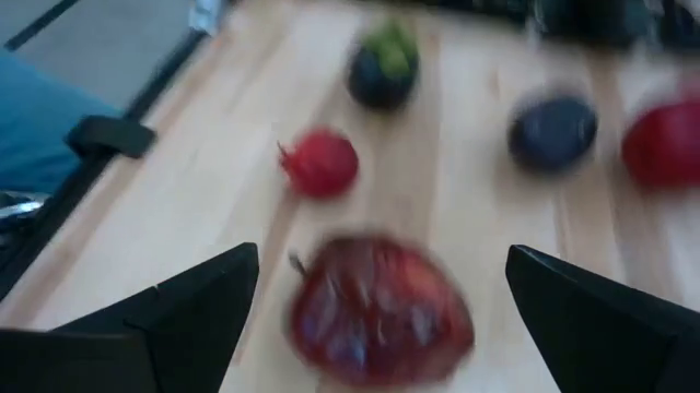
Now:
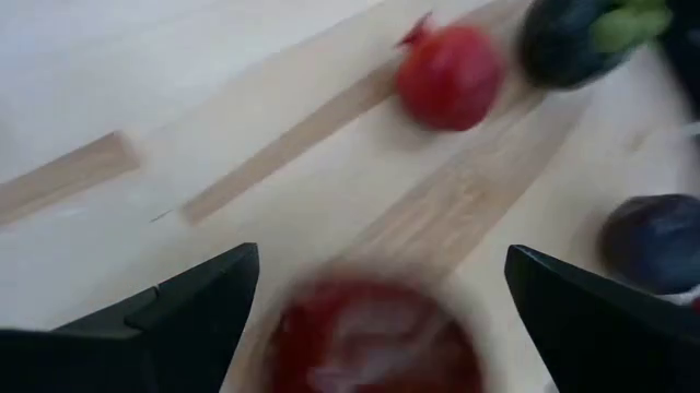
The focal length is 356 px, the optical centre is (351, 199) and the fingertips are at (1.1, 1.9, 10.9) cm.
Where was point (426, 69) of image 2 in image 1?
[302, 173]
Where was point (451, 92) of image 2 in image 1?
[325, 173]
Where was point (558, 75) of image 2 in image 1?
[394, 100]
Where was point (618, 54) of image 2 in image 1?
[410, 67]
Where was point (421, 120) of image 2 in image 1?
[327, 196]
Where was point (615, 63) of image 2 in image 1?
[415, 71]
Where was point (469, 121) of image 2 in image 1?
[352, 177]
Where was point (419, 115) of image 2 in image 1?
[323, 195]
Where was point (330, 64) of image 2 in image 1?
[256, 208]
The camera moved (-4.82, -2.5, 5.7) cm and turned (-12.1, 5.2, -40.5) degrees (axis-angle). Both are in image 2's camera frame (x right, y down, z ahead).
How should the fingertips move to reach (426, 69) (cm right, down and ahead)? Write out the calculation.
Same point in image 1: (302, 173)
Lens distortion: small
Without the rotation = (302, 173) rotated by (12.1, -5.2, 40.5) degrees = (325, 61)
Shift in x = 325 - 426 = -101 px
Pixels from centre = 325 - 351 = -26 px
Depth = (focal length × move right - pixels from centre × move ahead) / shift = (356 × (-4.82) - (-26) × 5.7) / (-101) = (-1715.92 - (-148.2)) / (-101) = -1567.72 / (-101) = 15.5 cm
Right of the camera = (x - centre x) × depth / focal length = (426 - 351) × 15.5 / 356 = 3.3 cm
Down from the camera = (y - centre y) × depth / focal length = (69 - 199) × 15.5 / 356 = -5.7 cm
From the fingertips = (right, down, depth) - fingertips = (3.3, -5.7, 15.5) - (1.1, 1.9, 10.9) = (2.2, -7.6, 4.6) cm
Would the fingertips close on that exact spot? no
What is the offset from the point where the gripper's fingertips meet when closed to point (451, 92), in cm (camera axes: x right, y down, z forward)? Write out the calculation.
Same point in image 1: (325, 173)
Lens distortion: small
Without the rotation = (325, 173) rotated by (12.1, -5.2, 40.5) degrees = (344, 78)
Shift in x = 344 - 451 = -107 px
Pixels from centre = 344 - 351 = -7 px
Depth = (focal length × move right - pixels from centre × move ahead) / shift = (356 × (-4.82) - (-7) × 5.7) / (-107) = (-1715.92 - (-39.9)) / (-107) = -1676.02 / (-107) = 15.7 cm
Right of the camera = (x - centre x) × depth / focal length = (451 - 351) × 15.7 / 356 = 4.4 cm
Down from the camera = (y - centre y) × depth / focal length = (92 - 199) × 15.7 / 356 = -4.7 cm
From the fingertips = (right, down, depth) - fingertips = (4.4, -4.7, 15.7) - (1.1, 1.9, 10.9) = (3.3, -6.6, 4.8) cm
Would the fingertips close on that exact spot? no
